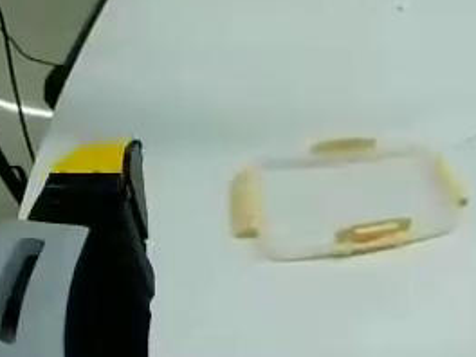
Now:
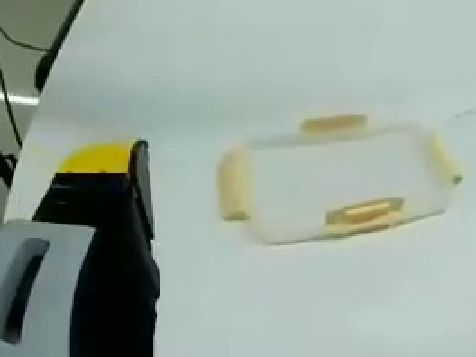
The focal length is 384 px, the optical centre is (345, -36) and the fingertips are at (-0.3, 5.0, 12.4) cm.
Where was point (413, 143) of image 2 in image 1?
[421, 166]
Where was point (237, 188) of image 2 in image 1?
[247, 207]
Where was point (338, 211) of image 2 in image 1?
[347, 230]
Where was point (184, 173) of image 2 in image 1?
[194, 190]
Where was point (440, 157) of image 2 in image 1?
[447, 180]
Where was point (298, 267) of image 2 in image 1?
[306, 283]
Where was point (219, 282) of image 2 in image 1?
[227, 295]
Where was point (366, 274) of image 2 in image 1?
[373, 292]
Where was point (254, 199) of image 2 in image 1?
[264, 218]
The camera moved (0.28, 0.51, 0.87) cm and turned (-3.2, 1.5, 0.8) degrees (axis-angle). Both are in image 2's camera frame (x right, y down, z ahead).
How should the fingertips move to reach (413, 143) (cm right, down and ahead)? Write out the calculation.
Match in image 1: (421, 166)
Lens distortion: too large to triangulate
Depth by eye: about 33.5 cm
Right of the camera: about 6.6 cm
Down from the camera: about 17.2 cm
From the fingertips = (right, down, depth) - fingertips = (6.6, 17.2, 33.5) - (-0.3, 5.0, 12.4) = (6.9, 12.2, 21.1) cm
Would the fingertips close on that exact spot? no
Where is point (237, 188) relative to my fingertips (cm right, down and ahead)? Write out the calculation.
Match in image 1: (247, 207)
Lens distortion: too large to triangulate
Depth by eye: about 26.2 cm
Right of the camera: about -8.7 cm
Down from the camera: about 18.1 cm
From the fingertips = (right, down, depth) - fingertips = (-8.7, 18.1, 26.2) - (-0.3, 5.0, 12.4) = (-8.4, 13.1, 13.8) cm
Would the fingertips close on that exact spot? no
